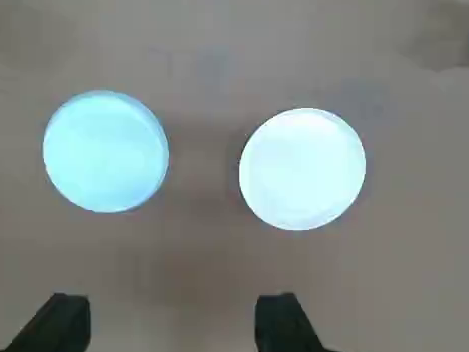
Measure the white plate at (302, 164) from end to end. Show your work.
Actual size: about 18.3 cm
Edge pixels: (239, 168), (365, 168)
Apparent size = 365 - 239 = 126 px
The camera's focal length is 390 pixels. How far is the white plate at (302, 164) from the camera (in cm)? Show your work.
Depth = focal length * actual size / apparent size = 390 * 18.3 / 126 = 56.6 cm
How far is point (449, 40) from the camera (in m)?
0.531
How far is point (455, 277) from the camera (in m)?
0.634
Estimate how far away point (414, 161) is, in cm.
57.8
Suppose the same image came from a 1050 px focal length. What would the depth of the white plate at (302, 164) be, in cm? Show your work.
Depth = focal length * actual size / apparent size = 1050 * 18.3 / 126 = 152.5 cm
